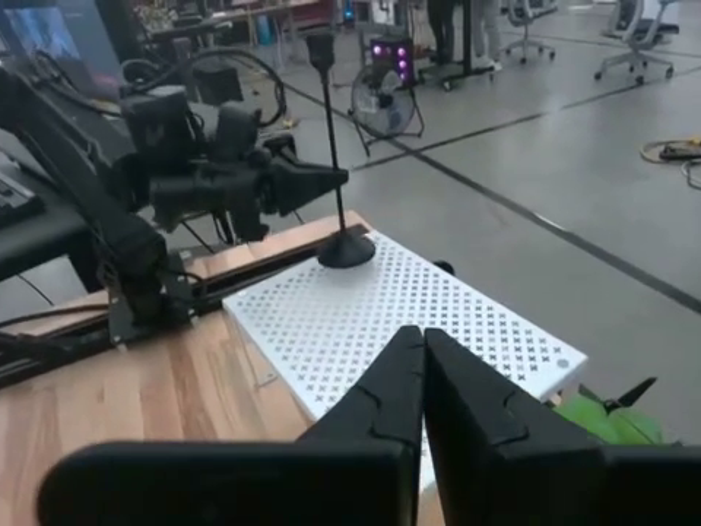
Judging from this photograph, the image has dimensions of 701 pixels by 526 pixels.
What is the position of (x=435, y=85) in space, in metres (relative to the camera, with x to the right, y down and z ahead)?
(0.938, -1.933, 5.120)

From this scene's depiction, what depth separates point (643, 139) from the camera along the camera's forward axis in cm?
325.3

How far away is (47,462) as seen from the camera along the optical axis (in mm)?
565

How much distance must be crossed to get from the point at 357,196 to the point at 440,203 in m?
0.551

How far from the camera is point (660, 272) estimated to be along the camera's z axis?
2034mm

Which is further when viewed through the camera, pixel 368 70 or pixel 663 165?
pixel 368 70

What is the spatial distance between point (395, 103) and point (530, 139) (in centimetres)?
123.9

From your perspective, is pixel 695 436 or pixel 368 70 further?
pixel 368 70

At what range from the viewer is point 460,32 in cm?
500.2

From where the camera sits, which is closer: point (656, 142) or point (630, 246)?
point (630, 246)

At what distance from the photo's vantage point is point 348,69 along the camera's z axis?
513.6cm

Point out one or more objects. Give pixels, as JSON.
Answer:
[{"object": "black holder", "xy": [333, 146]}]

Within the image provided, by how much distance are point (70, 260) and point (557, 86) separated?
4729 millimetres

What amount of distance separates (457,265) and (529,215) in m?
0.622

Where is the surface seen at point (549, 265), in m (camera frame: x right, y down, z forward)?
(0.946, 0.011, 2.189)

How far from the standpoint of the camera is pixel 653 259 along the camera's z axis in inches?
83.14

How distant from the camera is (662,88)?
4.087 m

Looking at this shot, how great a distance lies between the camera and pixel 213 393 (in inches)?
24.43
